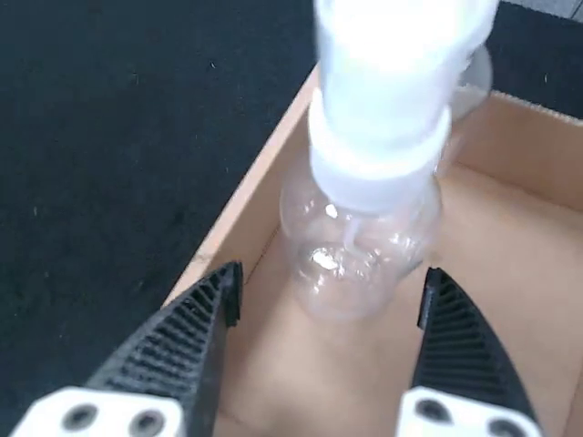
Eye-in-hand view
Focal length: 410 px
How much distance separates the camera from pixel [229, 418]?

16.4 cm

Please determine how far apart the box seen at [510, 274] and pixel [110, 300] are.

17.2 cm

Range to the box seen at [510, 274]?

17.4 cm

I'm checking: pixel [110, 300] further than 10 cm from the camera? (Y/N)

Y

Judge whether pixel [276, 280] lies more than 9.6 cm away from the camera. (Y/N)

Y

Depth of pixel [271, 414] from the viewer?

16.3 cm

